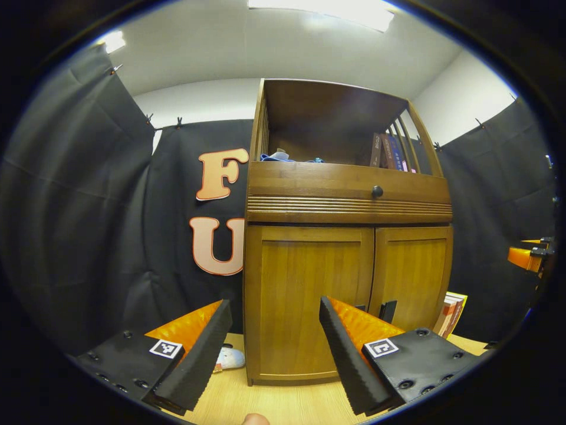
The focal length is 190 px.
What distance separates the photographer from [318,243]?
366 mm

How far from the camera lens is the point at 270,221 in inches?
14.30

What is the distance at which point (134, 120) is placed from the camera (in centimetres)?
69.2

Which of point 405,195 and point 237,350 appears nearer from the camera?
point 405,195

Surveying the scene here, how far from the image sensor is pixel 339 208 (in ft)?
1.204

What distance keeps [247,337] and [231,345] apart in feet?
1.545

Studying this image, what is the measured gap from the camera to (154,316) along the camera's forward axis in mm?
656

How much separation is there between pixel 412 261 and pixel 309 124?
0.809 meters

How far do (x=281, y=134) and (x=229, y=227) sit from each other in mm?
581

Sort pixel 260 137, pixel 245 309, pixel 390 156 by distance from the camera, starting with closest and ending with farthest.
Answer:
1. pixel 245 309
2. pixel 260 137
3. pixel 390 156

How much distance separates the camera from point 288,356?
1.046ft

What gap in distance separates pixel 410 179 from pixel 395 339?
449mm

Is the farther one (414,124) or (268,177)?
(414,124)

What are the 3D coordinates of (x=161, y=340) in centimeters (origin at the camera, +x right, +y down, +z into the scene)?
(-6.4, 7.8, 6.2)

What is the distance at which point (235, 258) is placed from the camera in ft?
2.581

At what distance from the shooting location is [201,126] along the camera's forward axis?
1.006m

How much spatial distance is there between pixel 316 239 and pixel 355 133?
0.788 meters

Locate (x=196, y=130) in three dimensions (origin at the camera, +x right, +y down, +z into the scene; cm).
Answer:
(-54.0, -58.7, 99.3)

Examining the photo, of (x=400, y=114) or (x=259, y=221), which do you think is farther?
(x=400, y=114)

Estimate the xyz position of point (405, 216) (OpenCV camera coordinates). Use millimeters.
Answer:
(281, 10, 365)

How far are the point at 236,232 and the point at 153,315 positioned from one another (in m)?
0.684

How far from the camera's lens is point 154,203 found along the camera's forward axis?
0.830 m

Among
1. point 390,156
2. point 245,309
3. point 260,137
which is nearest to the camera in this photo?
point 245,309
